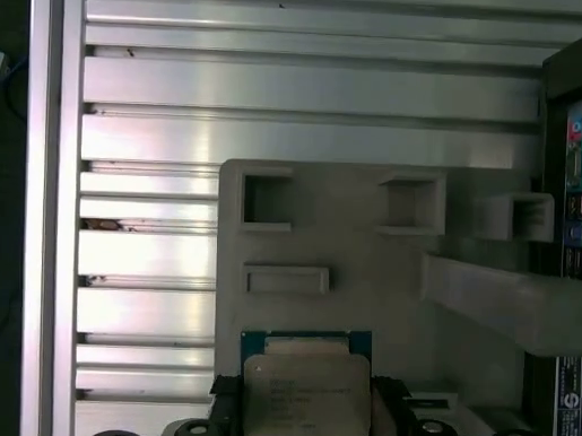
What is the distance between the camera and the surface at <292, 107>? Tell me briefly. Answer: Roughly 0.308 metres.
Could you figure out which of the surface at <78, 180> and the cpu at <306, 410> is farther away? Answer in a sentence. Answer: The surface at <78, 180> is farther.
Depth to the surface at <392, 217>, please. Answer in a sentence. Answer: That's 0.307 metres.
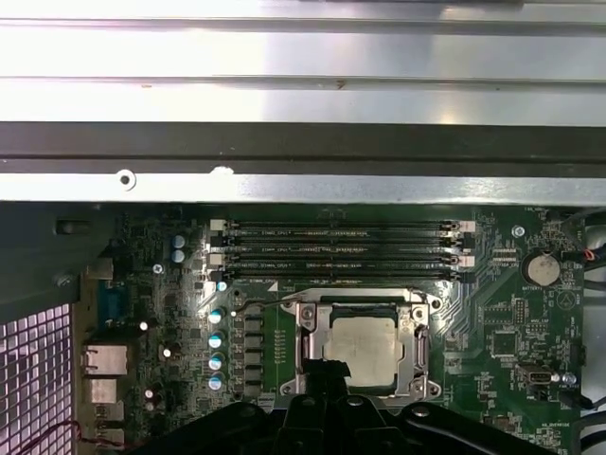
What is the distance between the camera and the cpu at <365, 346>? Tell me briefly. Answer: Roughly 0.234 metres.
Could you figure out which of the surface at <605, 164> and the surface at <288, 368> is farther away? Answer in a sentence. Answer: The surface at <288, 368> is farther.
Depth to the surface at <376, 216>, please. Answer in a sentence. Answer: That's 0.239 metres.
